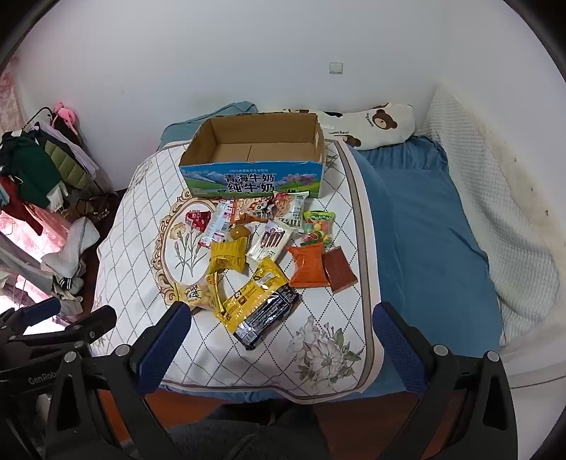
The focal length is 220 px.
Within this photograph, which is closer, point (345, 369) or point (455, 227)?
point (345, 369)

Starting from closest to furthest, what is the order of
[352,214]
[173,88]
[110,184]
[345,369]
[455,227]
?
[345,369]
[352,214]
[455,227]
[173,88]
[110,184]

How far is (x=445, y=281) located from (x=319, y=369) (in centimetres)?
63.3

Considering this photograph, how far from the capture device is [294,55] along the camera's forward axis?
90.1cm

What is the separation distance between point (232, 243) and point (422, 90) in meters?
1.446

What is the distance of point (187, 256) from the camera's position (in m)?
0.458

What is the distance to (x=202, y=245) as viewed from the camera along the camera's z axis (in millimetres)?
468

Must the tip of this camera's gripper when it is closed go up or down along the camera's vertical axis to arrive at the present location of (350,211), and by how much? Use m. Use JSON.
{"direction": "up", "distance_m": 0.104}

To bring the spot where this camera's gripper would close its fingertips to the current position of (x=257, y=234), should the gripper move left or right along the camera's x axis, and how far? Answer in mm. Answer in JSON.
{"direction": "left", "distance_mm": 56}

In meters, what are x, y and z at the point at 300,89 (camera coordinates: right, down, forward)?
(0.104, -0.906, 1.091)

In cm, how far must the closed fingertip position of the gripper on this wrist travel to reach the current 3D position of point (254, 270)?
32.1

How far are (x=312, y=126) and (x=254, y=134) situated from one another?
6.69 inches

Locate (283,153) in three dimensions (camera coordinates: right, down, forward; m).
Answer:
(0.000, -0.245, 0.585)

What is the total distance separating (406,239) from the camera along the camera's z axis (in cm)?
78.1

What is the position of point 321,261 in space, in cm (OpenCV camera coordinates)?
(7.8, 4.2, 44.2)

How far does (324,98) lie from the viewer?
112.1 centimetres

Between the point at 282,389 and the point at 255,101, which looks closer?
the point at 282,389

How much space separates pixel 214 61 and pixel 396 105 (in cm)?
110.7

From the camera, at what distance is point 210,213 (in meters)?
0.502

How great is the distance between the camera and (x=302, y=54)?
35.05 inches

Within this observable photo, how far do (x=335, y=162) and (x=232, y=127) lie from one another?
1.035 ft

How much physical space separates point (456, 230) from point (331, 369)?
2.784 feet

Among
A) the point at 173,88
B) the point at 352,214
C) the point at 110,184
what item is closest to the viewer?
the point at 352,214

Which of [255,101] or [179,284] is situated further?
[255,101]

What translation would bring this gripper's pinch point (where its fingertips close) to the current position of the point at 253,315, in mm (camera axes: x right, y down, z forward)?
(-58, 108, 280)

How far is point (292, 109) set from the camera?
1.214 m

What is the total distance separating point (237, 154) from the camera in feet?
1.957
